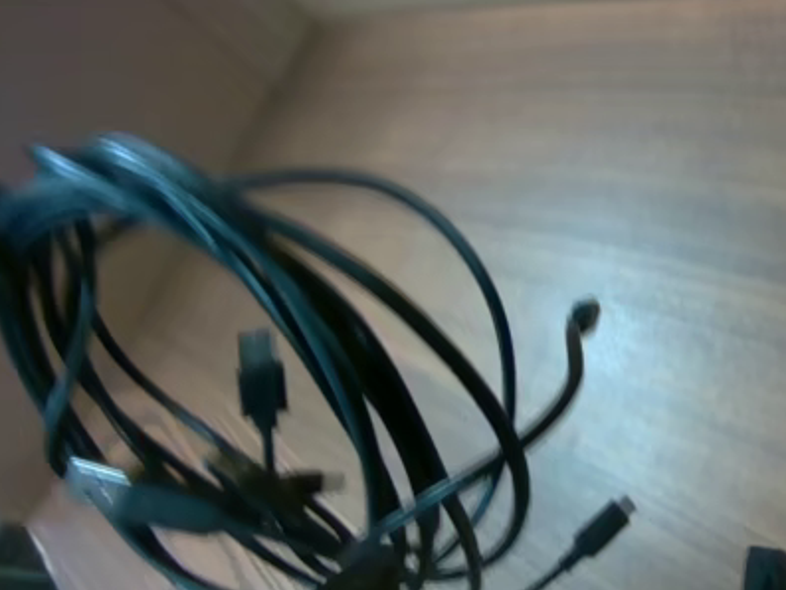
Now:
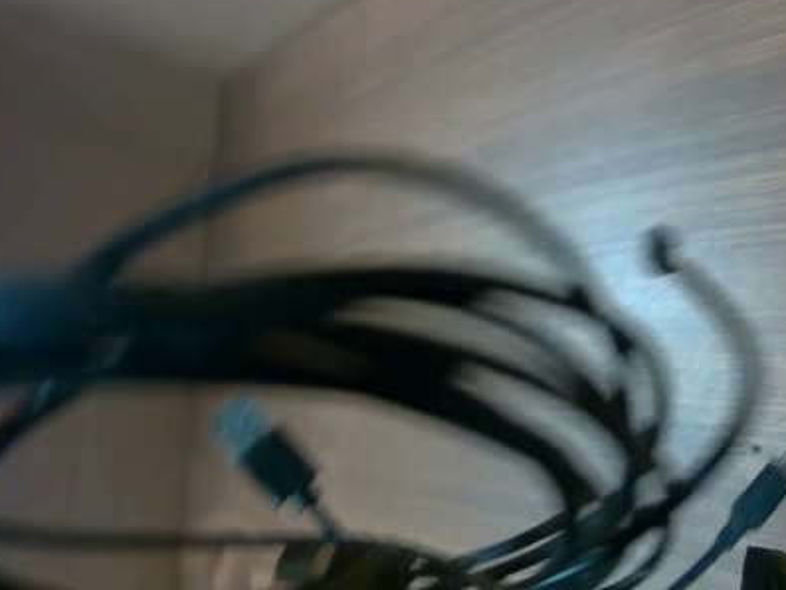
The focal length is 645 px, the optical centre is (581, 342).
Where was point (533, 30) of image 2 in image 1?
[589, 100]
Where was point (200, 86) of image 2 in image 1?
[292, 18]
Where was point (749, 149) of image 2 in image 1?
[713, 264]
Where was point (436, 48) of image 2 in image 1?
[506, 78]
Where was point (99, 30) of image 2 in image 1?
out of view
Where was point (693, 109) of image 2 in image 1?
[684, 216]
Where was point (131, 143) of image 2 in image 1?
[210, 41]
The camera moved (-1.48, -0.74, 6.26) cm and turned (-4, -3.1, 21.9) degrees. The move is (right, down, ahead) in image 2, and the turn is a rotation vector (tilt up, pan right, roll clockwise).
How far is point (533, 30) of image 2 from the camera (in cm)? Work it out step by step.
Match in image 1: (589, 100)
Lens distortion: small
With the camera's turn undone = (589, 100) rotated by (4, 3.1, -21.9) degrees = (522, 57)
Disparity in y = 57 - 30 = 27 px
Pixels from centre = 57 - 342 = -285 px
Depth = (focal length · move down - pixels from centre · move ahead) / disparity = (645 · (-0.74) - (-285) · 6.26) / 27 = (-477.3 - (-1784.1)) / 27 = 1306.8 / 27 = 48.4 cm
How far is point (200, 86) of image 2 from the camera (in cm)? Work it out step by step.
Match in image 1: (292, 18)
Lens distortion: small
With the camera's turn undone = (292, 18) rotated by (4, 3.1, -21.9) degrees = (216, 98)
Disparity in x = 216 - 200 = 16 px
Pixels from centre = 216 - 581 = -365 px
Depth = (focal length · move right - pixels from centre · move ahead) / disparity = (645 · (-1.48) - (-365) · 6.26) / 16 = (-954.6 - (-2284.9)) / 16 = 1330.3 / 16 = 83.1 cm
